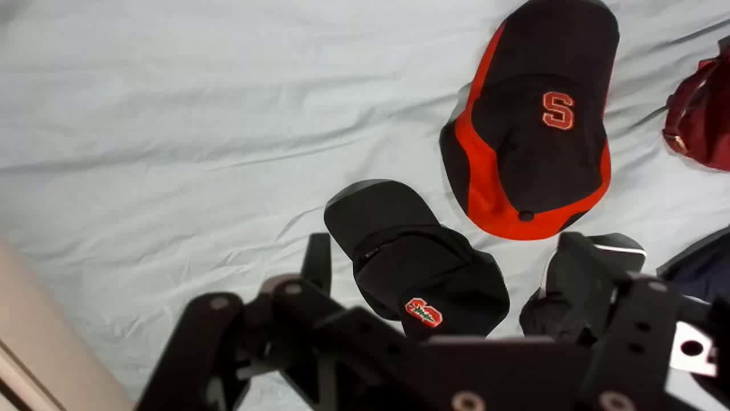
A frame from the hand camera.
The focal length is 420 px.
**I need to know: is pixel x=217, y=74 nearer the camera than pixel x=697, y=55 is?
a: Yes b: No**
b

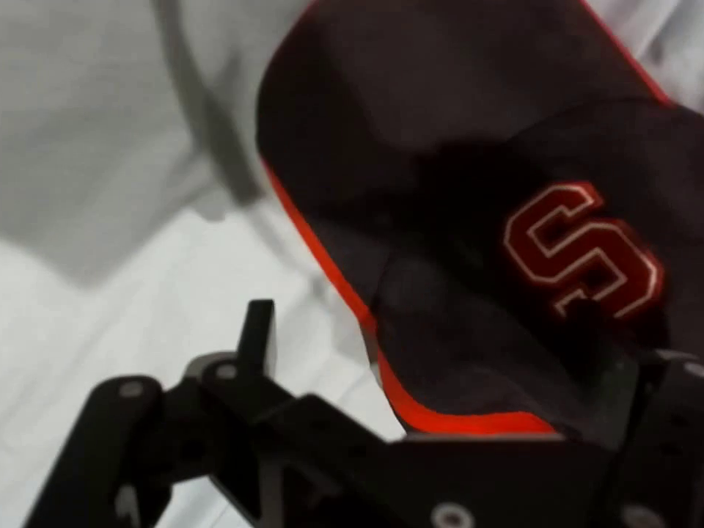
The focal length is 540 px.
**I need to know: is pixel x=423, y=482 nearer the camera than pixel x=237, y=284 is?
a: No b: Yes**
b

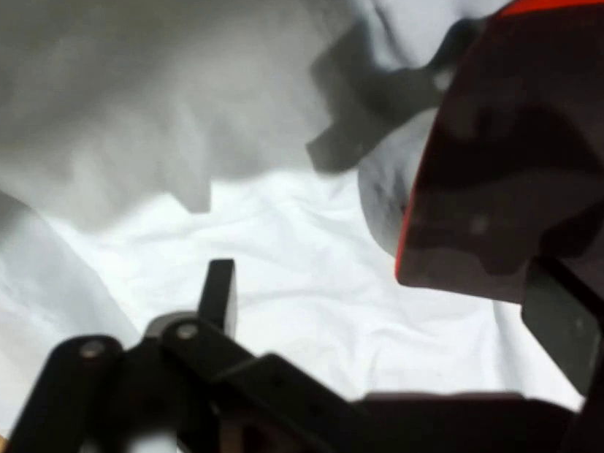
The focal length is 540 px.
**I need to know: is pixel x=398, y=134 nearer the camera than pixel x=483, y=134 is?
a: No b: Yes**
a

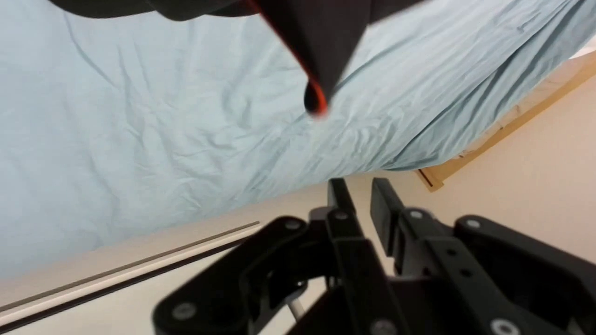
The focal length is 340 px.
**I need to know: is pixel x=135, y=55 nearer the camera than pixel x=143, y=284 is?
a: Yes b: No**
a

